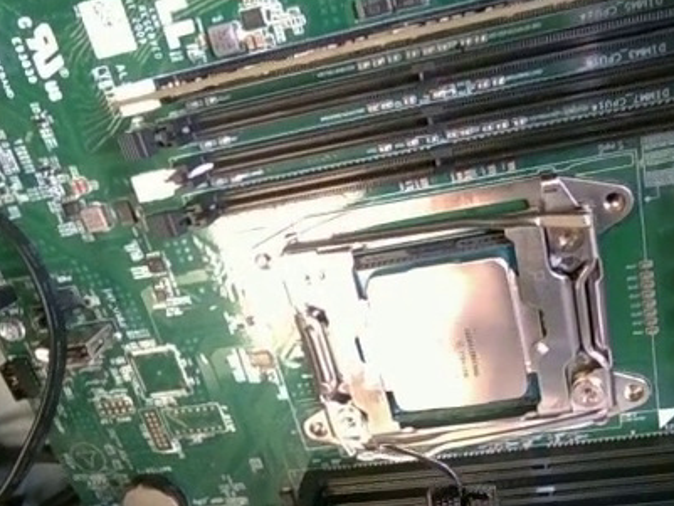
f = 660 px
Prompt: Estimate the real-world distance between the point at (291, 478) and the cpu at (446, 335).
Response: 7.9 centimetres.

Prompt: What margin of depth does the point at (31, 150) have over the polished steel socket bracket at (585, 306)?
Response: 2.6 centimetres.

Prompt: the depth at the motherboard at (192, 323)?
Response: 20.2 centimetres.

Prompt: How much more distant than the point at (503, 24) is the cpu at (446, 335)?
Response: 2.4 centimetres.

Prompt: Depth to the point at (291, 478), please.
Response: 21.5 centimetres.

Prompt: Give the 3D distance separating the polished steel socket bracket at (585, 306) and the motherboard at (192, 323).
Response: 11.3 centimetres.

